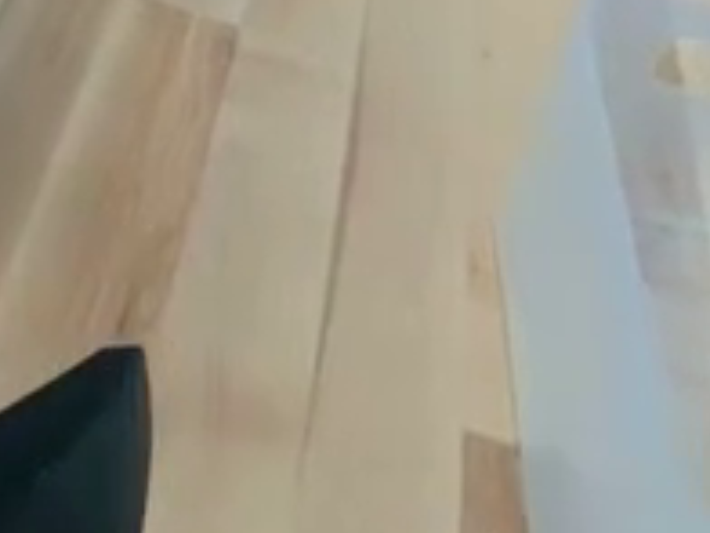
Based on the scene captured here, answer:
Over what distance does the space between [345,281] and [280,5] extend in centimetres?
12.9

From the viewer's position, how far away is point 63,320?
1.024ft

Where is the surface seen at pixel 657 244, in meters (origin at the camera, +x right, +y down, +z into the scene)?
(0.103, -0.008, 0.405)

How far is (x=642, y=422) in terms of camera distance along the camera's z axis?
0.815ft

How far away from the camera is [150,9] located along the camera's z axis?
40.6 centimetres

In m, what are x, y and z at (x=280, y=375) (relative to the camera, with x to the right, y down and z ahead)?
(-0.021, 0.029, 0.323)

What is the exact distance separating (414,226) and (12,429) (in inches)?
11.57

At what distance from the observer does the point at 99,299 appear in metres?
0.321

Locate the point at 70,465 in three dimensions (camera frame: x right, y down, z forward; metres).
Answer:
(-0.020, 0.014, 0.083)

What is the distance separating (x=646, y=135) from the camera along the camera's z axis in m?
0.444

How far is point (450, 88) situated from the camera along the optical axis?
1.402 ft

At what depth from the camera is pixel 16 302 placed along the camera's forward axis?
312mm

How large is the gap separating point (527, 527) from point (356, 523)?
0.047 m

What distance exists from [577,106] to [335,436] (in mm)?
113

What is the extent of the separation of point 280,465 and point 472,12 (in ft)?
0.751

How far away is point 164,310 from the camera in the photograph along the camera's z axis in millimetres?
325

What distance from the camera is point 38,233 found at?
32.8 cm

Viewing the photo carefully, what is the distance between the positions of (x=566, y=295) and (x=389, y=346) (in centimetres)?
5.4
